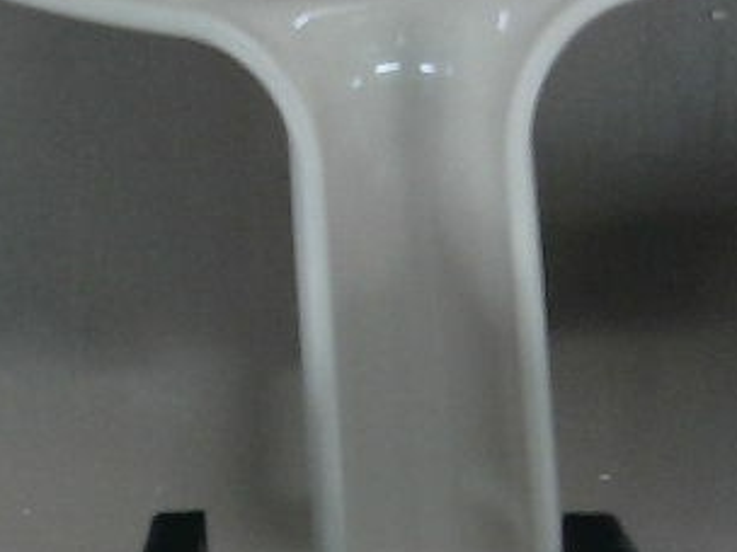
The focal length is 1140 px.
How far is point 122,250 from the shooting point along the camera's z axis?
0.213 metres

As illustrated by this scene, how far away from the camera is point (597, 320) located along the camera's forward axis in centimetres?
21.8

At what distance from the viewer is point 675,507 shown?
228mm

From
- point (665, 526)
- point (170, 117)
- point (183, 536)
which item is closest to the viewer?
point (183, 536)

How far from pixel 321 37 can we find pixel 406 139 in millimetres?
18

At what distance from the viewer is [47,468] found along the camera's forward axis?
0.223 m

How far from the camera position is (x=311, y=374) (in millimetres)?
155

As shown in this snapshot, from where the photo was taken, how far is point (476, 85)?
15.4 centimetres

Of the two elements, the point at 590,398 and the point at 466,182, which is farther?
the point at 590,398

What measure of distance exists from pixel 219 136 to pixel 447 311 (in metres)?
0.070

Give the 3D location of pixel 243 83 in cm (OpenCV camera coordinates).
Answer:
(-2.3, -3.5, 20.7)

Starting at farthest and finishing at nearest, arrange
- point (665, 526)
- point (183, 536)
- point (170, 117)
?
1. point (665, 526)
2. point (170, 117)
3. point (183, 536)

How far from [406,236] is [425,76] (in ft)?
0.072

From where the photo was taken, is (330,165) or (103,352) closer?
(330,165)

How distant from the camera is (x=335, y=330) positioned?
0.156 metres

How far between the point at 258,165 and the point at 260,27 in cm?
6.5

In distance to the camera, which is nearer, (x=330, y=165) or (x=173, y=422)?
(x=330, y=165)

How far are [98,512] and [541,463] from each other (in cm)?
11.1

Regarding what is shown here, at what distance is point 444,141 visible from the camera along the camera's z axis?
155 millimetres

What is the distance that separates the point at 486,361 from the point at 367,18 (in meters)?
0.049

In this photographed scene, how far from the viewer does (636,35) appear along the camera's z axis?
0.674 feet

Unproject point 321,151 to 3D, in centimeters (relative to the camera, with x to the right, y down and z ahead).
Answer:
(-0.6, -1.7, 15.2)

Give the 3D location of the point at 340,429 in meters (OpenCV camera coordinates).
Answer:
(-0.004, 0.021, 0.156)
